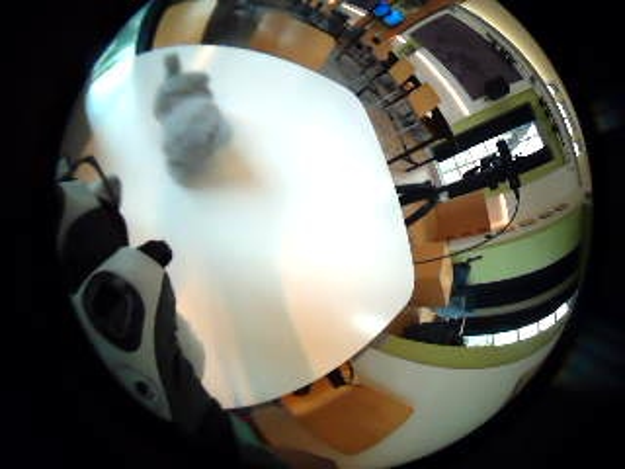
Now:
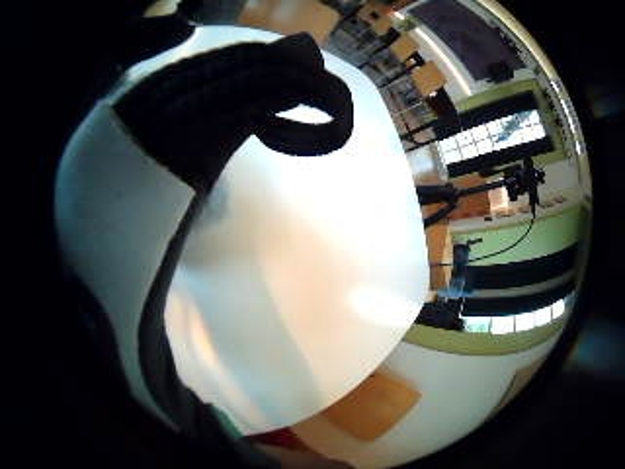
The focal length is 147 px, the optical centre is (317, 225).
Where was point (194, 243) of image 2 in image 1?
[205, 180]
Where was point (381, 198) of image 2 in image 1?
[347, 183]
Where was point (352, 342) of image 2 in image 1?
[315, 299]
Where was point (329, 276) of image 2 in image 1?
[292, 224]
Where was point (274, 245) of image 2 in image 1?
[254, 191]
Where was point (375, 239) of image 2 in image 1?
[339, 211]
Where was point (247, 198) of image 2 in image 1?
[242, 162]
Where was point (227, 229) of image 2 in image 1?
[227, 176]
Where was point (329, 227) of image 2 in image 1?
[296, 191]
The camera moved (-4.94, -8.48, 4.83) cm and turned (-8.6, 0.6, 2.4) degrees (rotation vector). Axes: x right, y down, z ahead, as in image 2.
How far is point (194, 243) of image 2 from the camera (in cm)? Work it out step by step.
Same point in image 1: (205, 180)
Lens distortion: too large to triangulate
Estimated depth ≈ 8.9 cm
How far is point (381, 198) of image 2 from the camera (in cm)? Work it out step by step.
Same point in image 1: (347, 183)
Lens distortion: small
Without the rotation = (347, 183) rotated by (8.6, -0.6, -2.4) degrees = (345, 157)
Disparity in y = 157 - 198 = -41 px
Pixels from centre = 157 - 225 = -68 px
Depth = (focal length × move down - pixels from centre × move ahead) / disparity = (147 × (-8.48) - (-68) × 4.83) / (-41) = (-1246.56 - (-328.44)) / (-41) = -918.12 / (-41) = 22.4 cm
